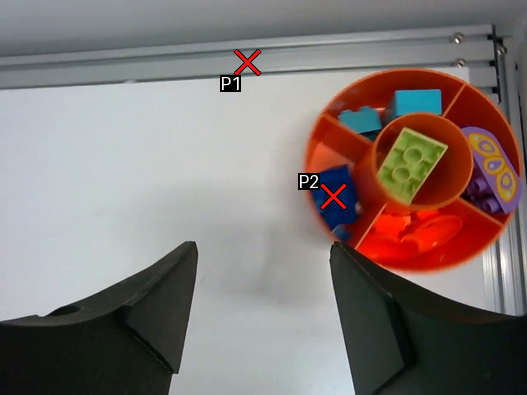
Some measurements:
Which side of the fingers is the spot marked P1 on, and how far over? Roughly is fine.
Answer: 19 mm to the left
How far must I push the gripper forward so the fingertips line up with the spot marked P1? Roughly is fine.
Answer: 265 mm
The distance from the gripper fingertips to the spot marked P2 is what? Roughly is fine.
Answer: 135 mm
